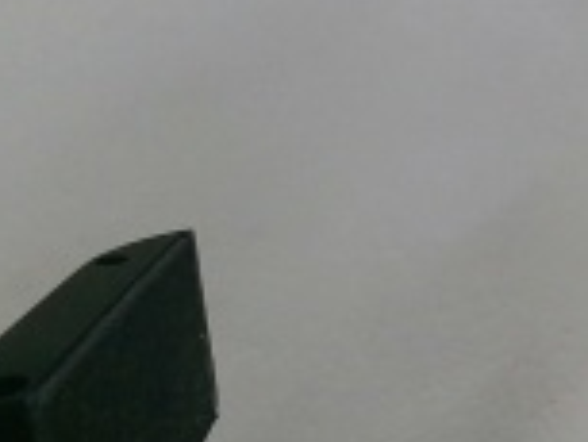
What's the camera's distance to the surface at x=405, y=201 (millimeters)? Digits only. 198
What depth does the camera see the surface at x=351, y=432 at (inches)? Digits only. 6.9
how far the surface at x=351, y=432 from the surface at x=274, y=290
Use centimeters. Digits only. 3.8
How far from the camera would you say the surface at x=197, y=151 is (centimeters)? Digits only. 21.3
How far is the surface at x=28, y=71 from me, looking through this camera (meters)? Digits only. 0.230
